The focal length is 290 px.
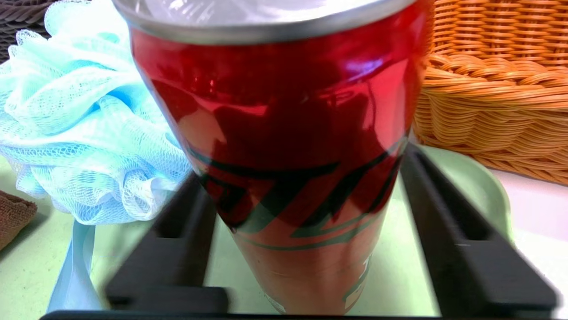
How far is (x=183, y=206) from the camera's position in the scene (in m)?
0.090

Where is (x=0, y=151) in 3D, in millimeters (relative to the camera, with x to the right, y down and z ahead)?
(-130, -5, 130)

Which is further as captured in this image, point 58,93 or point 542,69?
point 542,69

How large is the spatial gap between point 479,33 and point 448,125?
0.157 meters

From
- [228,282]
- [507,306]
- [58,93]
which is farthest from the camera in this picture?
[228,282]

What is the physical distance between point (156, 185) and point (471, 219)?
0.131m

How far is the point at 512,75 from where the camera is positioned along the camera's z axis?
12.1 cm

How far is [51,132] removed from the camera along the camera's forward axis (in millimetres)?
121

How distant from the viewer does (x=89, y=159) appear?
126mm

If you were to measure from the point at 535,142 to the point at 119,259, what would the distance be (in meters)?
0.246

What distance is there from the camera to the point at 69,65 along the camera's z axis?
12.4 centimetres

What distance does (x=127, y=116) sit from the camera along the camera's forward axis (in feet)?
0.423

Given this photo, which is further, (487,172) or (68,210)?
(487,172)

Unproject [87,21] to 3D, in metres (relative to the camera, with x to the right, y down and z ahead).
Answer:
(-0.094, -0.067, 0.136)

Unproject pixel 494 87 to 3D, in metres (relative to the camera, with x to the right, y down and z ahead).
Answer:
(0.089, -0.032, 0.122)

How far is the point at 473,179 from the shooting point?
0.187 metres

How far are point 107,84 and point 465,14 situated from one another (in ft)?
0.960

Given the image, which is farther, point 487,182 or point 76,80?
point 487,182

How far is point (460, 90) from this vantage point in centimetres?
12.6

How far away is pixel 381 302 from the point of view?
14.8 cm

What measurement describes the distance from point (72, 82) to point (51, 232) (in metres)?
0.128

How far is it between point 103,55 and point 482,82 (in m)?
0.168

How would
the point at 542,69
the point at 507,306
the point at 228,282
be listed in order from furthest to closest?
the point at 542,69 → the point at 228,282 → the point at 507,306
